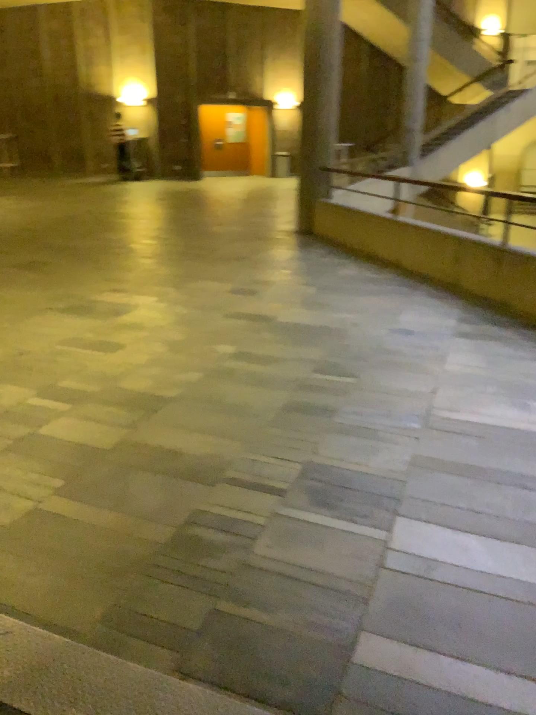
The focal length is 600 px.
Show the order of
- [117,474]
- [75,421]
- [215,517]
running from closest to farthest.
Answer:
[215,517]
[117,474]
[75,421]

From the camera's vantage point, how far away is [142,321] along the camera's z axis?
14.8ft

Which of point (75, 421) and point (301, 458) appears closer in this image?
point (301, 458)

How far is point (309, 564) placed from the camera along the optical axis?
2.08 metres

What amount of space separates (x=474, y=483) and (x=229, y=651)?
4.37 feet

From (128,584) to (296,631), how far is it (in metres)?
0.58

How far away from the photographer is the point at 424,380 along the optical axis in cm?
359

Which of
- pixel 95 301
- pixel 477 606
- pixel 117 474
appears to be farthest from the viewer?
pixel 95 301

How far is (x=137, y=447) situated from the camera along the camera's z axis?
2.81 m

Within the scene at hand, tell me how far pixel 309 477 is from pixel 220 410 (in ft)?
2.46

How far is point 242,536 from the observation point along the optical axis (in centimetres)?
222

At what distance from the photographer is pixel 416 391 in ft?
11.3

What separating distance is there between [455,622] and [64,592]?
1241 mm

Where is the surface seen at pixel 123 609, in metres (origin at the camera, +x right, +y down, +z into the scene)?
(-0.45, 0.81, 1.87)

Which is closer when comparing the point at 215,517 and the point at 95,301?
the point at 215,517

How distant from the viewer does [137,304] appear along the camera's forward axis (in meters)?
4.86

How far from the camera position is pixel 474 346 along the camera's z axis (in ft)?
13.6

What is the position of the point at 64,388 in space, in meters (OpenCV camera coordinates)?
(-1.15, 0.22, 3.41)

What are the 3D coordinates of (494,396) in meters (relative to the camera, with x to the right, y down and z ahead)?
(1.29, 0.27, 3.38)

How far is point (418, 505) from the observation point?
2.41 metres

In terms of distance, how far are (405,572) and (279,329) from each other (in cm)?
254

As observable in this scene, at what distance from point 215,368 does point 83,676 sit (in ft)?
7.25

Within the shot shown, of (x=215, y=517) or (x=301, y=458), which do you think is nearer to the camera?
(x=215, y=517)
